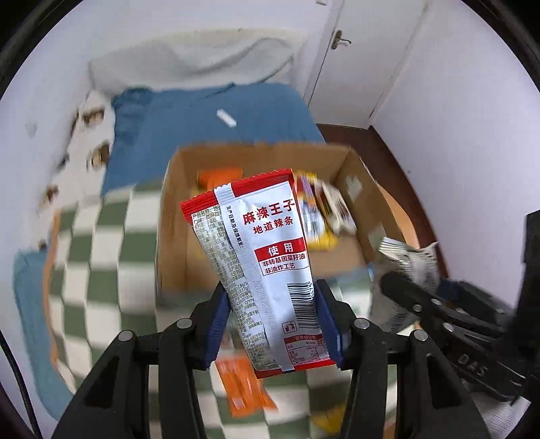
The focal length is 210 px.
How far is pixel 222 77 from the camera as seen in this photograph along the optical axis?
1129 millimetres

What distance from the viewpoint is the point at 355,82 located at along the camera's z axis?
4.700 ft

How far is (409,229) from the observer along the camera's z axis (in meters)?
0.374

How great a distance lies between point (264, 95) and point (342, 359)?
1426 millimetres

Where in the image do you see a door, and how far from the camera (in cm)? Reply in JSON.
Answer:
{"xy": [354, 60], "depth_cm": 120.8}

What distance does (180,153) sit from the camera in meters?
0.308

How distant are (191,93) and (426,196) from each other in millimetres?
2065

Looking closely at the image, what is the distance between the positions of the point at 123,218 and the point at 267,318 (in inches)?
14.75

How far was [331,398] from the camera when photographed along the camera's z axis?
0.253 meters

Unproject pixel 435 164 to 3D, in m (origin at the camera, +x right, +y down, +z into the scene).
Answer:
(1.427, -0.553, 1.311)

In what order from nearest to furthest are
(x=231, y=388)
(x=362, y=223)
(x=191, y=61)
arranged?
(x=231, y=388) < (x=362, y=223) < (x=191, y=61)

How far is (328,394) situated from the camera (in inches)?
10.06

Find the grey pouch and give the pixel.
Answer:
(408,260)

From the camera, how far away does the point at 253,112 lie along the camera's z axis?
41.71 inches

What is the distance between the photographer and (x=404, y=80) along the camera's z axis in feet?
4.213

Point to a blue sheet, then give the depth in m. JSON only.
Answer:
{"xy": [209, 118], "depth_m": 0.995}

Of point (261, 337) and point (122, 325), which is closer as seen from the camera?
point (261, 337)

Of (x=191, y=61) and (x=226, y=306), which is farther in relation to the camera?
(x=191, y=61)

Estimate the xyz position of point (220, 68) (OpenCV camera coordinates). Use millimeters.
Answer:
(-339, -1082, 1064)

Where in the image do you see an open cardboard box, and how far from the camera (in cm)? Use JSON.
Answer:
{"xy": [171, 216], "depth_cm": 27.3}

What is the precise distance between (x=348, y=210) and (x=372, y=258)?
11.3 cm

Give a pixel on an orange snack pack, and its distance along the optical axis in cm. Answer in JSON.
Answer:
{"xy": [242, 388], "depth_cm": 25.4}
